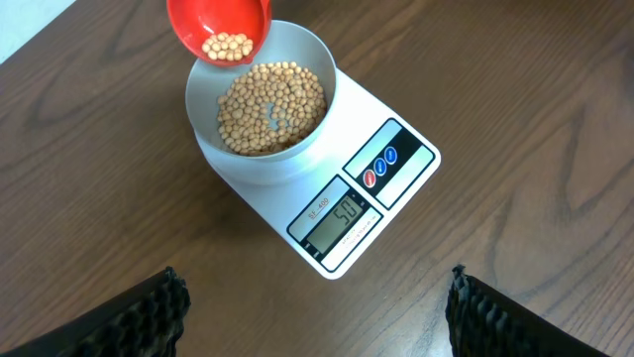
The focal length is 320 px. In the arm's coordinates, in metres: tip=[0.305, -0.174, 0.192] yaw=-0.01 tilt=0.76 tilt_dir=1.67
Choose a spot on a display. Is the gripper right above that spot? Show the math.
Display: pixel (344, 214)
Where the gripper would land: (341, 282)
Offset right in the image ≈ 0.003 m
Offset up in the image ≈ 0.056 m
Image right, in the arm's axes = (cos(yaw), sin(yaw)) = (cos(-0.01), sin(-0.01)) = (1.000, -0.010)
Image up, in the arm's axes = (-sin(yaw), cos(yaw)) = (0.010, 1.000)
Move = offset right × image right + offset up × image up = 0.003 × (1.000, -0.010) + 0.056 × (0.010, 1.000) = (0.004, 0.056) m
New position = tip + move = (0.305, -0.174) + (0.004, 0.056) = (0.309, -0.118) m
Distance to move = √(0.004² + 0.056²) = 0.056 m
Lined up (within 0.02 m)? 0.056 ≥ 0.02, so no
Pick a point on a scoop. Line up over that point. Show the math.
Scoop: pixel (201, 18)
Where the gripper would land: (341, 282)
Offset right in the image ≈ -0.086 m
Offset up in the image ≈ 0.166 m
Image right, in the arm's axes = (cos(yaw), sin(yaw)) = (cos(-0.01), sin(-0.01)) = (1.000, -0.010)
Image up, in the arm's axes = (-sin(yaw), cos(yaw)) = (0.010, 1.000)
Move = offset right × image right + offset up × image up = -0.086 × (1.000, -0.010) + 0.166 × (0.010, 1.000) = (-0.084, 0.167) m
New position = tip + move = (0.305, -0.174) + (-0.084, 0.167) = (0.221, -0.007) m
Distance to move = √((-0.084)² + 0.167²) = 0.187 m
Lined up before moving (within 0.02 m)? 0.187 ≥ 0.02, so no
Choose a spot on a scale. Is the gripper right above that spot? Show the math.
Scale: pixel (329, 189)
Where the gripper would land: (341, 282)
Offset right in the image ≈ -0.009 m
Offset up in the image ≈ 0.078 m
Image right, in the arm's axes = (cos(yaw), sin(yaw)) = (cos(-0.01), sin(-0.01)) = (1.000, -0.010)
Image up, in the arm's axes = (-sin(yaw), cos(yaw)) = (0.010, 1.000)
Move = offset right × image right + offset up × image up = -0.009 × (1.000, -0.010) + 0.078 × (0.010, 1.000) = (-0.008, 0.078) m
New position = tip + move = (0.305, -0.174) + (-0.008, 0.078) = (0.297, -0.096) m
Distance to move = √((-0.008)² + 0.078²) = 0.078 m
Lined up (within 0.02 m)? 0.078 ≥ 0.02, so no
